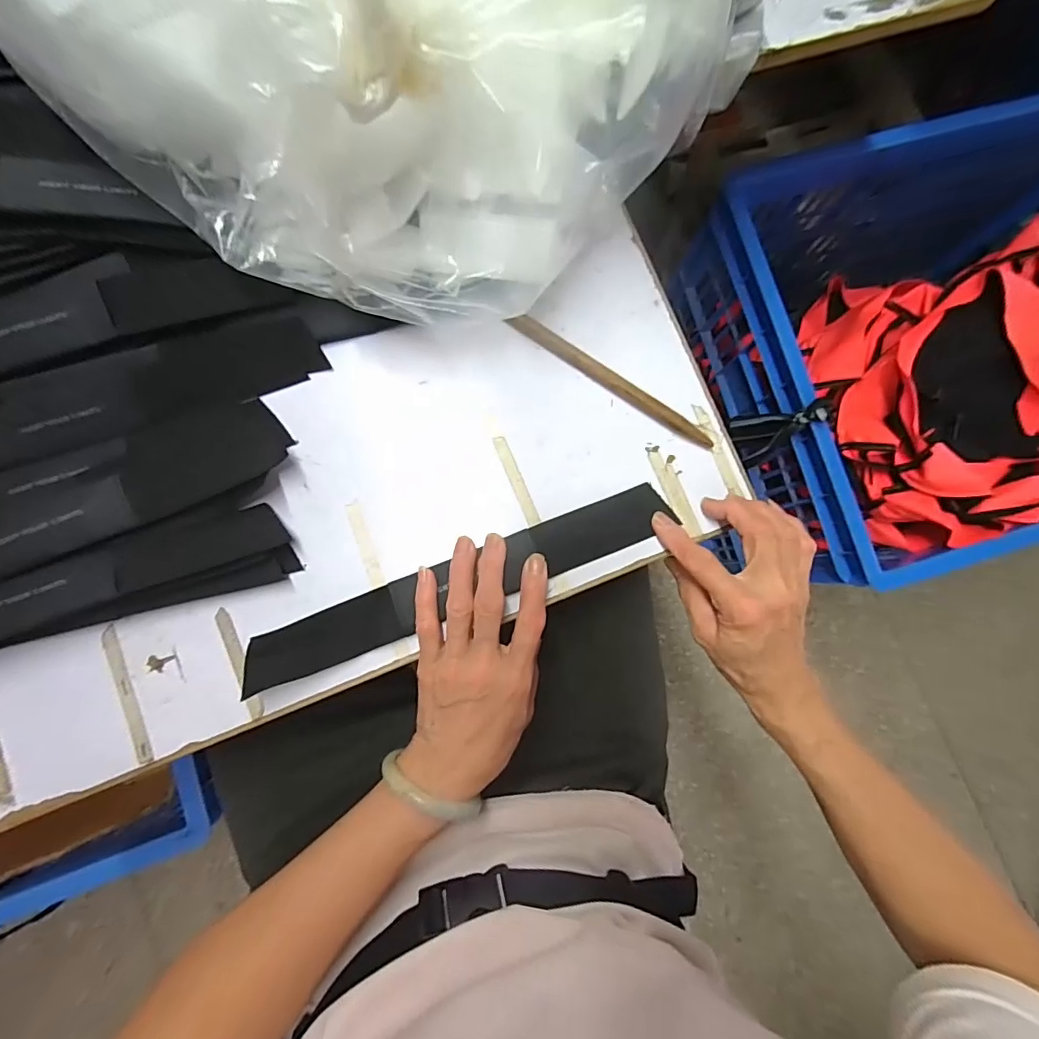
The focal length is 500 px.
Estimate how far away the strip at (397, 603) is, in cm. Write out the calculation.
Endpoints: (245, 672), (663, 501)
Actual size ≈ 31.5 cm
Size in the image = sqrt((663 - 245)^2 + (672 - 501)^2) = 452 px
Depth = focal length * actual size / size in the image = 500 * 31.5 / 452 = 34.8 cm
